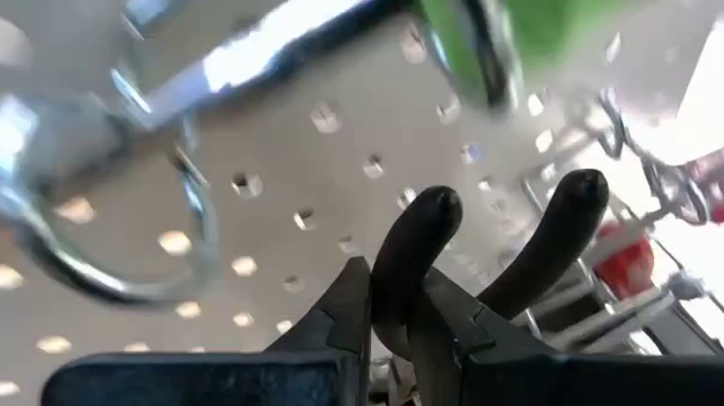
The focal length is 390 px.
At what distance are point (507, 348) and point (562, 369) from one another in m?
0.02

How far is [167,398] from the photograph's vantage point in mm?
35

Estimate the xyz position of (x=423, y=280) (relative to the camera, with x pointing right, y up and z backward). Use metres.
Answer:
(0.014, -0.018, -0.088)

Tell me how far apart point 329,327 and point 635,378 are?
43 mm

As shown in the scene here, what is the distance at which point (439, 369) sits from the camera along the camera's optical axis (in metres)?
0.07

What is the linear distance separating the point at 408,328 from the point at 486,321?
26 millimetres

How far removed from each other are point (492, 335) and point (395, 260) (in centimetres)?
3.3

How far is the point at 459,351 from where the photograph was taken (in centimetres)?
6.0

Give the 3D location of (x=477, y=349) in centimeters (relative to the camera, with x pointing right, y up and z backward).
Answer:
(1.8, -2.3, -5.9)

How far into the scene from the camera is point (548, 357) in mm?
38

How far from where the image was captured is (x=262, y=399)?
3.5 centimetres

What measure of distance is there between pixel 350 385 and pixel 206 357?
0.56 inches

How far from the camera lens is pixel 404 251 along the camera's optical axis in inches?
3.62

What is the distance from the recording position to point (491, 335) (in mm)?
63

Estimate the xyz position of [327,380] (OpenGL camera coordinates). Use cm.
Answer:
(-0.3, -1.6, -3.5)

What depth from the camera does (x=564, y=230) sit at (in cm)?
10.9

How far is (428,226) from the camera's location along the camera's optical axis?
9.0 cm
